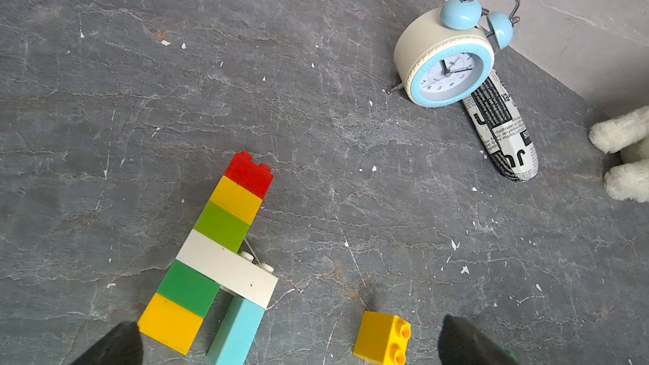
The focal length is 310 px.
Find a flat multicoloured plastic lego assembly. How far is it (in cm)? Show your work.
Pixel: (222, 256)
Endpoints: (187, 238), (274, 287)
Size in pixels = sqrt((274 - 187)^2 + (287 - 238)^2) = 100 px
Physical size ≈ 6.3 cm
Distance from the camera = focal length * physical size / size in pixels = 310 * 6.3 / 100 = 19.5 cm
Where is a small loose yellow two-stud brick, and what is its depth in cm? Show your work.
Pixel: (381, 340)
Endpoints: (358, 334), (407, 347)
Size in pixels = sqrt((407 - 358)^2 + (347 - 334)^2) = 51 px
Physical size ≈ 3.8 cm
Distance from the camera = focal length * physical size / size in pixels = 310 * 3.8 / 51 = 23.1 cm
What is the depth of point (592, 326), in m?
0.364
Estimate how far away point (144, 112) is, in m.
0.237
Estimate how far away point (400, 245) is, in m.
0.292
